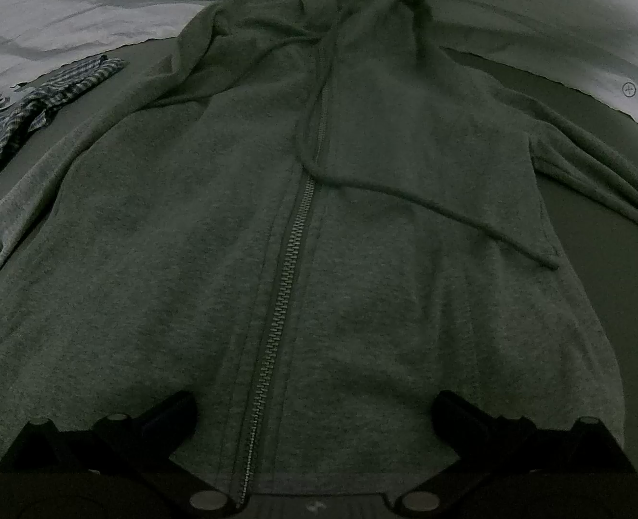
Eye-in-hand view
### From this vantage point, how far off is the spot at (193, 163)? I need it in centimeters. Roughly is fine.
approx. 21 centimeters

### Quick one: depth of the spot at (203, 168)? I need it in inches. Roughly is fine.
approx. 8 inches

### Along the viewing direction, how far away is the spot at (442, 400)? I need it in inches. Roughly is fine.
approx. 5 inches

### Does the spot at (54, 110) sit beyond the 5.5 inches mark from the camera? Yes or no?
yes

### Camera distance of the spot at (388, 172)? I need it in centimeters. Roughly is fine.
approx. 21 centimeters

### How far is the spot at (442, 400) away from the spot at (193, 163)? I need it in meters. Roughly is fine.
approx. 0.19 meters

